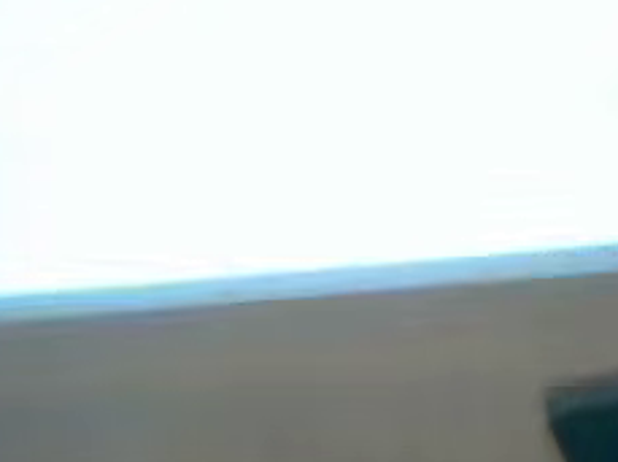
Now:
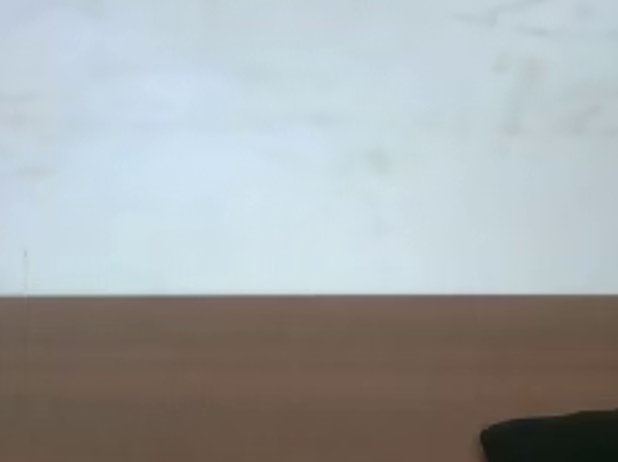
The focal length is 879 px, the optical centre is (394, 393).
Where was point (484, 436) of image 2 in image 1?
[549, 404]
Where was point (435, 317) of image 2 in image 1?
[495, 286]
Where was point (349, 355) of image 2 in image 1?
[419, 330]
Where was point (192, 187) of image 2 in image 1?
[263, 182]
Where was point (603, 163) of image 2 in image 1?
out of view
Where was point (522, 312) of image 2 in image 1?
[575, 274]
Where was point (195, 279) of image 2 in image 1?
[272, 264]
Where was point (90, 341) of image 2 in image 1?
[186, 332]
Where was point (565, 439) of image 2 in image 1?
out of view
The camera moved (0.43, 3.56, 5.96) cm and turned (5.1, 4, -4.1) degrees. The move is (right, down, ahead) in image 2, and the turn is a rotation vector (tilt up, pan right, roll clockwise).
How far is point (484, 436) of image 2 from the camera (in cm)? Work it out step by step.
In image 1: (549, 404)
Lens distortion: small
Corrected for the turn = (549, 404) rotated by (-5.1, -4, 4.1) degrees = (483, 491)
Disparity in y = 491 - 436 = 55 px
Pixels from centre = 491 - 393 = 98 px
Depth = (focal length · move down - pixels from centre · move ahead) / disparity = (879 · 3.56 - 98 · 5.96) / 55 = (3129.24 - 584.08) / 55 = 2545.16 / 55 = 46.3 cm
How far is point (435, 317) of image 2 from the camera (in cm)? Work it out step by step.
In image 1: (495, 286)
Lens distortion: small
Corrected for the turn = (495, 286) rotated by (-5.1, -4, 4.1) degrees = (437, 370)
Disparity in y = 370 - 317 = 53 px
Pixels from centre = 370 - 393 = -23 px
Depth = (focal length · move down - pixels from centre · move ahead) / disparity = (879 · 3.56 - (-23) · 5.96) / 53 = (3129.24 - (-137.08)) / 53 = 3266.32 / 53 = 61.6 cm
